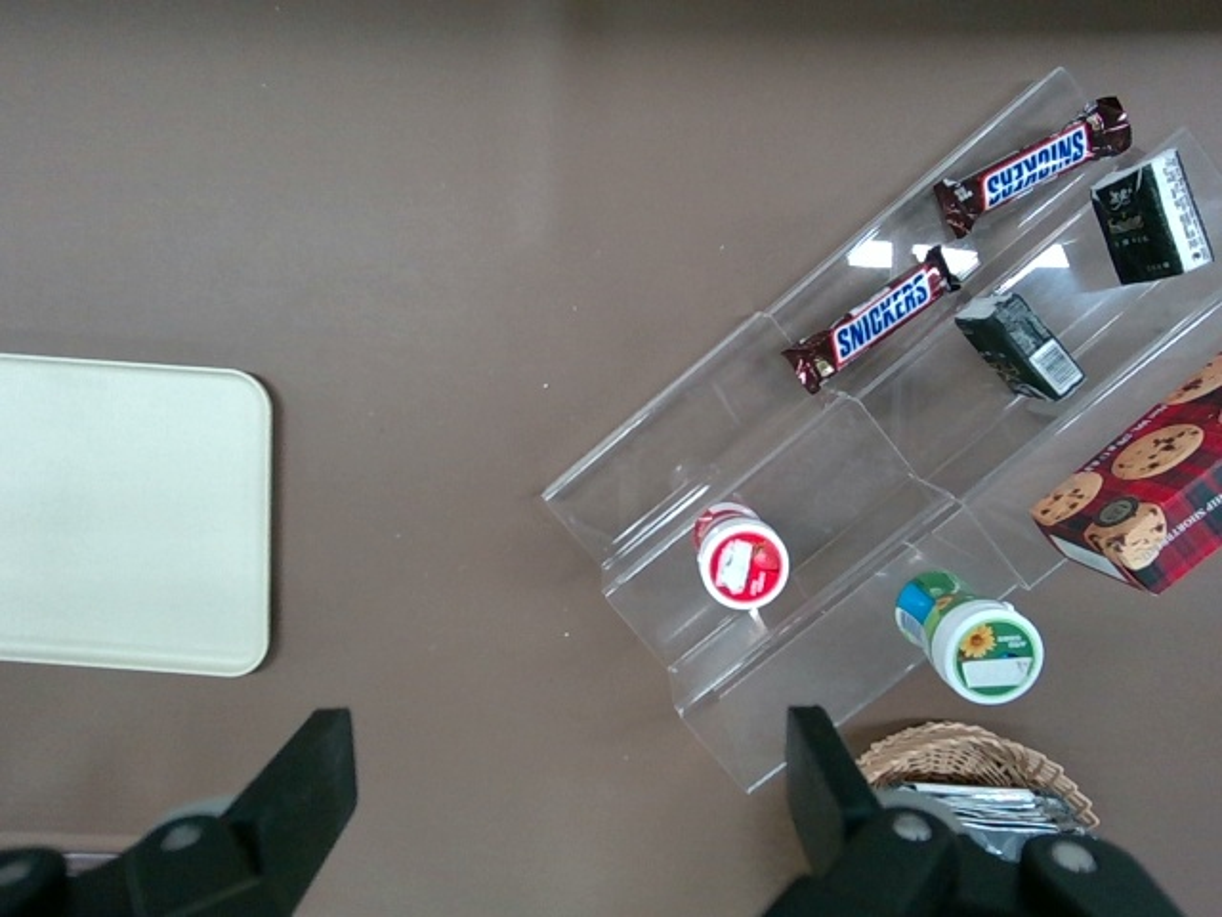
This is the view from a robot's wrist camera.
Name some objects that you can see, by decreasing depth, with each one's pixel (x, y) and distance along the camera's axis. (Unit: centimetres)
- clear plastic tray: [911, 459]; 59.6 cm
- brown wicker basket: [959, 753]; 59.2 cm
- chocolate candy bar: [816, 358]; 52.3 cm
- chocolate candy bar: [1005, 331]; 48.1 cm
- white plastic jar: [743, 564]; 40.9 cm
- white plastic jar: [988, 652]; 37.2 cm

